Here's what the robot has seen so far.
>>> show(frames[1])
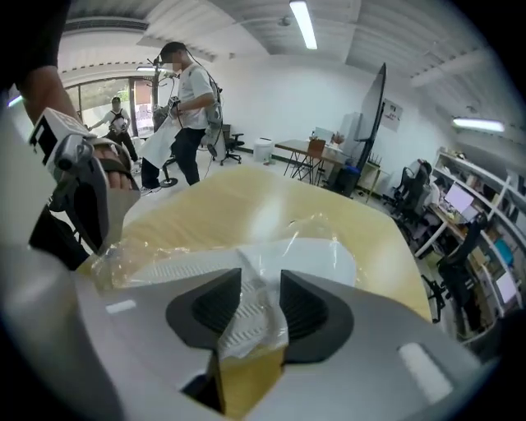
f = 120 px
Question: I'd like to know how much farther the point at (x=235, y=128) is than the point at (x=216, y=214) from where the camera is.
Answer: approx. 2.741 metres

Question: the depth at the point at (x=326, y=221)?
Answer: approx. 0.247 metres

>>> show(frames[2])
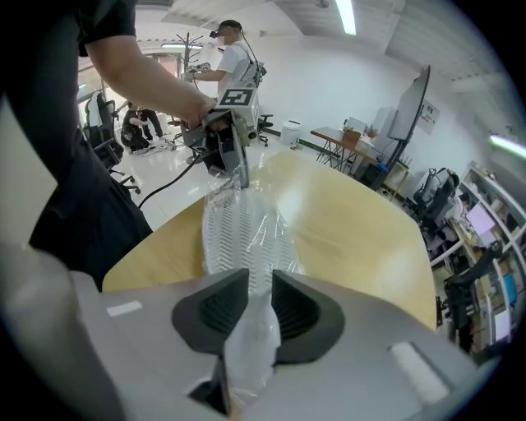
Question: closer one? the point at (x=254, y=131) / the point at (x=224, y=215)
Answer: the point at (x=224, y=215)

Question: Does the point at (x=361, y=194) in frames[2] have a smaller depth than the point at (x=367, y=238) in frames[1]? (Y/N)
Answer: N

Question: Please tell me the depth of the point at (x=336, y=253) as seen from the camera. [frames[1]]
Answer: approx. 0.177 metres

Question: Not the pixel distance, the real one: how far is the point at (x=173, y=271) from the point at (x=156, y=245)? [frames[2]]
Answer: approx. 0.050 metres

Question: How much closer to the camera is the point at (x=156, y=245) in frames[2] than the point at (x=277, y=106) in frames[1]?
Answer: 2.244 metres

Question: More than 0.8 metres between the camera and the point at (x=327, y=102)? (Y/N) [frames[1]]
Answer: Y

